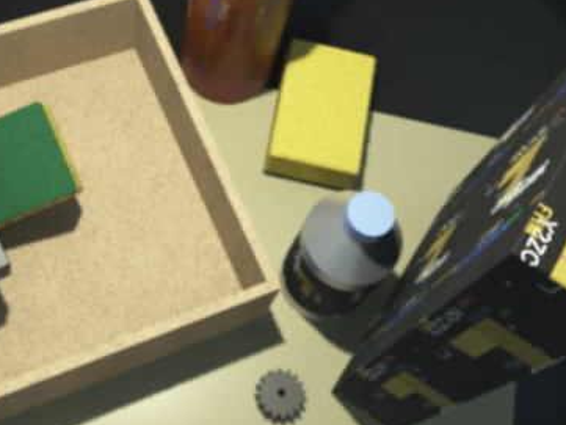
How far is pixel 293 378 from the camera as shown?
0.617 meters

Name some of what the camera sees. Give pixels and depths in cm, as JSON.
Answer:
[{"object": "sponge", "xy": [320, 116], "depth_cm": 67.4}]

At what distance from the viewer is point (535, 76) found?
0.776 meters

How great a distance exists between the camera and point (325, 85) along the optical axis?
686 mm

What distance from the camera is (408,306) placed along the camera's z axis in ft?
1.728
